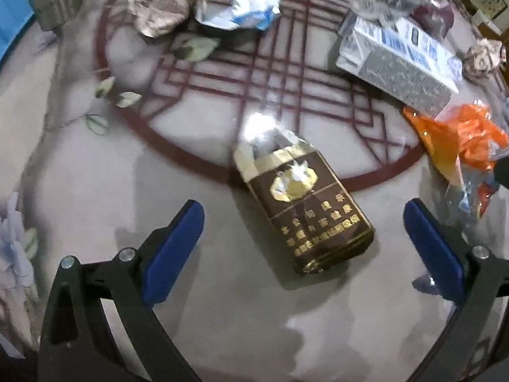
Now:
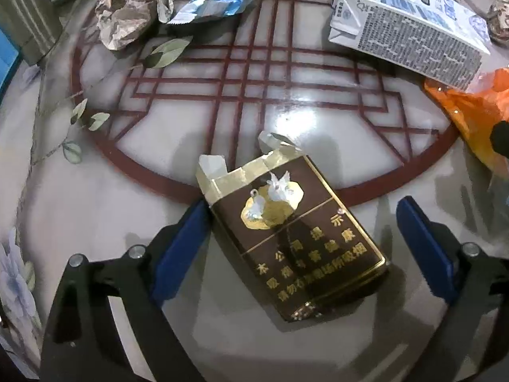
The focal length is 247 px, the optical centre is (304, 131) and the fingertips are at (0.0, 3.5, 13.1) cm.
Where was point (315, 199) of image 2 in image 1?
[324, 182]
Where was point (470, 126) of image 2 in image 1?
[435, 145]
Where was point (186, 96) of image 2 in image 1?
[216, 91]
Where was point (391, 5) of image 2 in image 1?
[389, 46]
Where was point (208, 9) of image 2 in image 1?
[247, 22]
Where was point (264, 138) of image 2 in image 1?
[285, 134]
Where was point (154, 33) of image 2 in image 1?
[184, 28]
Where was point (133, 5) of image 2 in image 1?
[176, 0]
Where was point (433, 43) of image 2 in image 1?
[416, 79]
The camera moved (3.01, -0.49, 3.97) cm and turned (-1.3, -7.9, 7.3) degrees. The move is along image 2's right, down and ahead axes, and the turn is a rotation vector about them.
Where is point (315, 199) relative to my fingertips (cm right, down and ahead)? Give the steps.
Same point in image 1: (324, 182)
Lens distortion: small
Without the rotation = (324, 182) rotated by (1.3, 7.9, -7.3) degrees = (365, 172)
Shift in x = 365 - 315 = 50 px
Pixels from centre = 365 - 304 = 61 px
Depth = (focal length * move right - pixels from centre * move ahead) / shift = (247 * 3.01 - 61 * 3.97) / 50 = (743.47 - 242.17) / 50 = 501.3 / 50 = 10.0 cm
Right of the camera = (x - centre x) * depth / focal length = (315 - 304) * 10.0 / 247 = 0.4 cm
Down from the camera = (y - centre y) * depth / focal length = (199 - 131) * 10.0 / 247 = 2.8 cm
Offset = (right, down, depth) - fingertips = (0.4, 2.8, 10.0) - (0.0, 3.5, 13.1) = (0.4, -0.7, -3.1) cm
Between the fingers? maybe
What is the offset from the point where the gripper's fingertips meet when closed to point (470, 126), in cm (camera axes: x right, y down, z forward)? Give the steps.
Same point in image 1: (435, 145)
Lens distortion: too large to triangulate
Estimated depth: about 14.6 cm
Right of the camera: about 11.7 cm
Down from the camera: about -0.4 cm
Offset = (right, down, depth) - fingertips = (11.7, -0.4, 14.6) - (0.0, 3.5, 13.1) = (11.7, -3.9, 1.5) cm
Between the fingers? no
